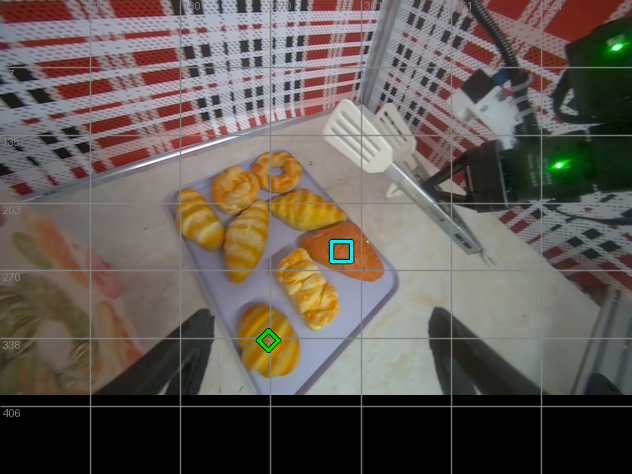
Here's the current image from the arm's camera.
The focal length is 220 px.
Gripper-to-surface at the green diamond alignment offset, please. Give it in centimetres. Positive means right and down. (-6.3, 18.5)
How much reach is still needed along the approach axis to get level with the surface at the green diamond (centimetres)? 10.9
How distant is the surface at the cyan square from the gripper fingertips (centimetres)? 27.2
